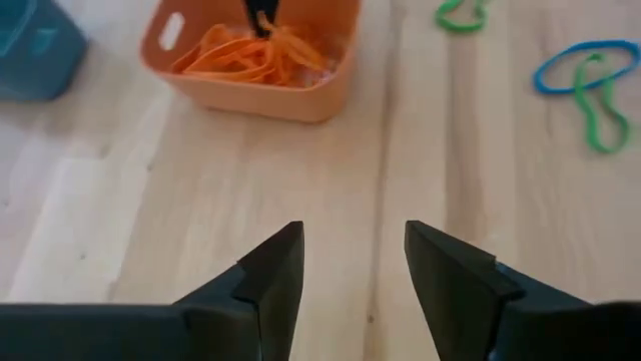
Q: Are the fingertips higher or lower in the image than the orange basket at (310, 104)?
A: In the image, the fingertips appear lower than the orange basket at (310, 104).
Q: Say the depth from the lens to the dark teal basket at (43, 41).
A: 11.0 in, roughly.
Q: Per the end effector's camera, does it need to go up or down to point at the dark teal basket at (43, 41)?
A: Up, in the image.
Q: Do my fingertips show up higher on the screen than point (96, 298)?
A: Yes.
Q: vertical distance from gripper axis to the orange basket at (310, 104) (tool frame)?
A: Nudge it 1.2 in up.
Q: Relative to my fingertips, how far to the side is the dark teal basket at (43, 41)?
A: 10.0 in to the left.
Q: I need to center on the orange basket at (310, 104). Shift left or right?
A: Hmm, left.
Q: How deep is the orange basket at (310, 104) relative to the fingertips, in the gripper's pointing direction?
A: 5.0 in more.
